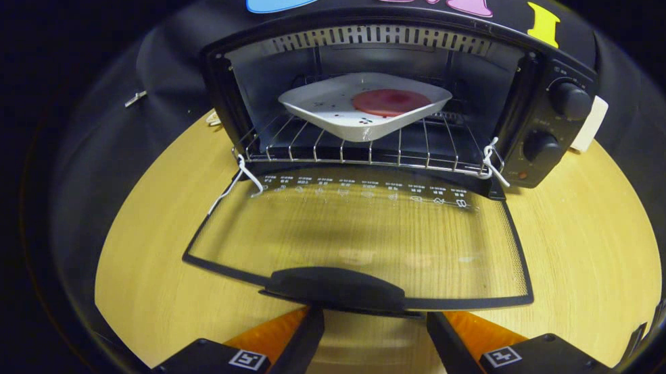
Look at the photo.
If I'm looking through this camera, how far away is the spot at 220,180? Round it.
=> Depth: 29 cm.
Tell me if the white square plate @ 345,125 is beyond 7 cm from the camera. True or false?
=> true
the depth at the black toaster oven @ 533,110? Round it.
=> The depth is 11 cm.
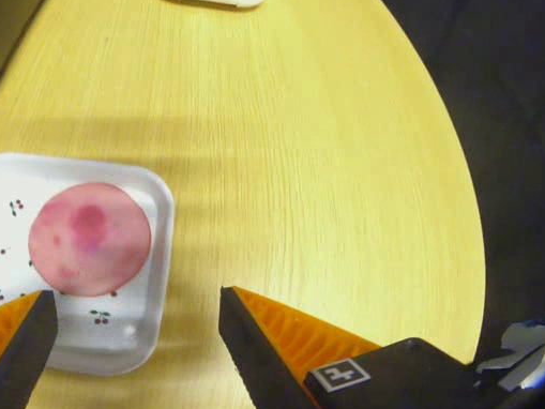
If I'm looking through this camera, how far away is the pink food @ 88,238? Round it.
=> Depth: 21 cm.
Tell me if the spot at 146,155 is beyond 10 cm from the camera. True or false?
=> true
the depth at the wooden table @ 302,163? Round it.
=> The depth is 28 cm.
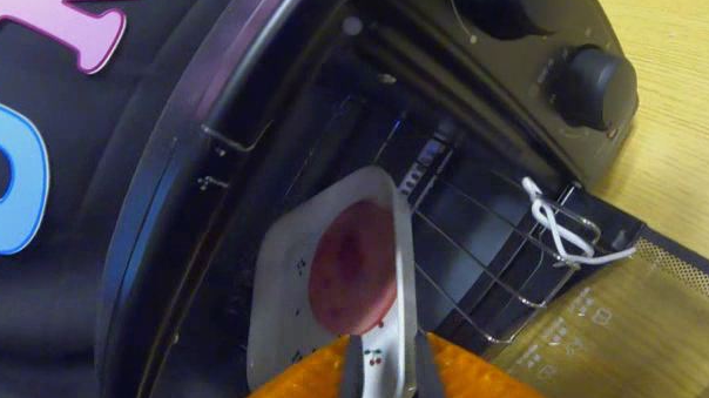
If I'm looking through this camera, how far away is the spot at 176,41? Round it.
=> Depth: 52 cm.
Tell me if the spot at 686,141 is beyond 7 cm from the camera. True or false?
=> true
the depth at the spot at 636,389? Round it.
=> The depth is 13 cm.
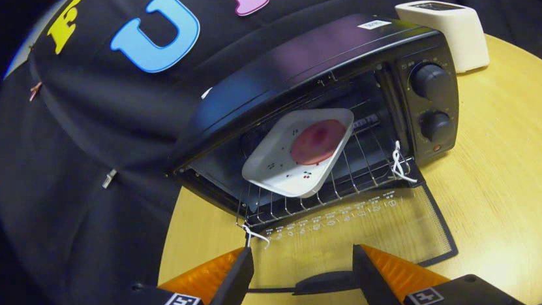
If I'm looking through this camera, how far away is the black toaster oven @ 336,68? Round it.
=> Depth: 14 cm.
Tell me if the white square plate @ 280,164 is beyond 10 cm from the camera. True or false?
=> true
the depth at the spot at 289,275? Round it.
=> The depth is 25 cm.
